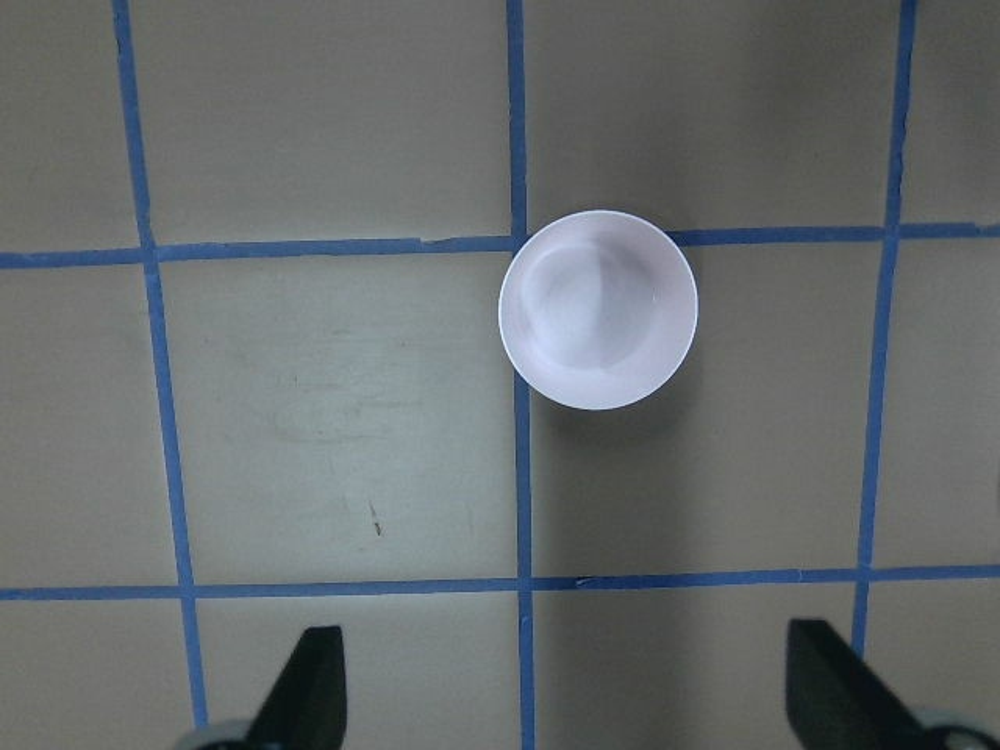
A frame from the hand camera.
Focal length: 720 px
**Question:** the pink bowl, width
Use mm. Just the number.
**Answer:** 119

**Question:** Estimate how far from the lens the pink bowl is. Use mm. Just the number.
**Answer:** 472

